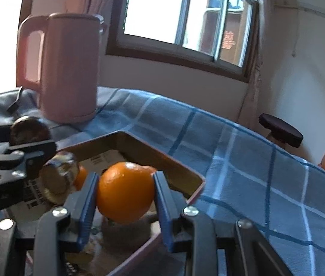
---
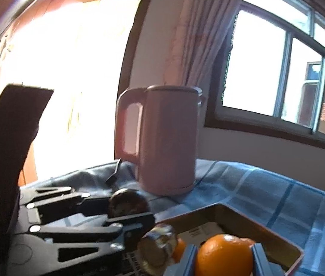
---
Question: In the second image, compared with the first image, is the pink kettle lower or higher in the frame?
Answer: lower

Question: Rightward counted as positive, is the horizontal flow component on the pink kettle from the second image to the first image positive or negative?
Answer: negative

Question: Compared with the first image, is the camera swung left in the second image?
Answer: yes

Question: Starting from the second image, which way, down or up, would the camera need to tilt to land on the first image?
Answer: down

